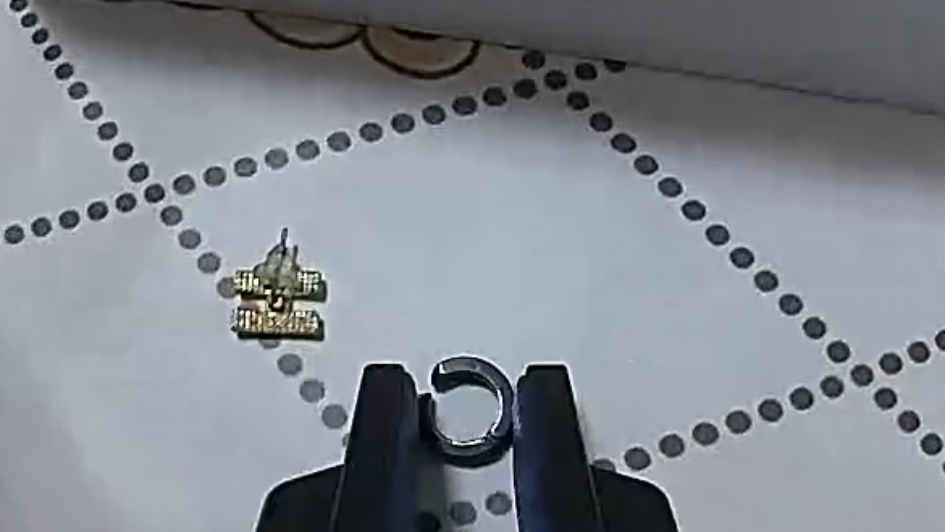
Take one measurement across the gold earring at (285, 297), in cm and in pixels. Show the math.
Physical size ≈ 1.4 cm
Endpoints: (239, 336), (317, 271)
Size in pixels = √((317 - 239)² + (336 - 271)²) = 102 px
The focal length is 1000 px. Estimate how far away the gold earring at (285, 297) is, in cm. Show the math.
Depth = focal length · physical size / size in pixels = 1000 · 1.4 / 102 = 13.7 cm
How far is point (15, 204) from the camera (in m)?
0.15
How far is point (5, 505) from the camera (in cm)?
12.6
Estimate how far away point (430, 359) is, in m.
0.13
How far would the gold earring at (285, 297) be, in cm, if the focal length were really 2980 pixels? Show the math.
Depth = focal length · physical size / size in pixels = 2980 · 1.4 / 102 = 40.9 cm
